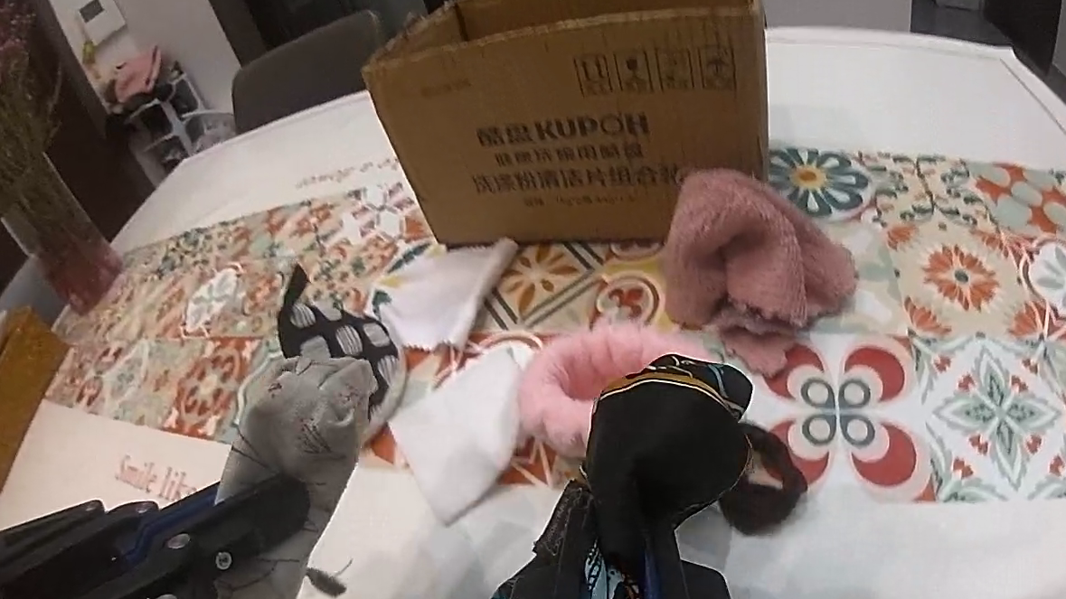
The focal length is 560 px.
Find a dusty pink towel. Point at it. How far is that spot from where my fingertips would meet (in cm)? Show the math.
Where the fingertips would meet: pixel (621, 530), depth ≈ 12.9 cm
Dusty pink towel: pixel (750, 270), depth ≈ 28.0 cm
Ahead = object depth - fingertip depth = 28.0 - 12.9 = 15.1 cm
Right of the fingertips ≈ 6.8 cm
Down from the fingertips ≈ -9.2 cm
Total distance = √(ahead² + right² + down²) = √(15.1² + 6.8² + (-9.2)²) = 18.9 cm
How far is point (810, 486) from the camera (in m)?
0.24
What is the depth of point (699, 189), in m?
0.27
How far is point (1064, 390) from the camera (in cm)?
23.6
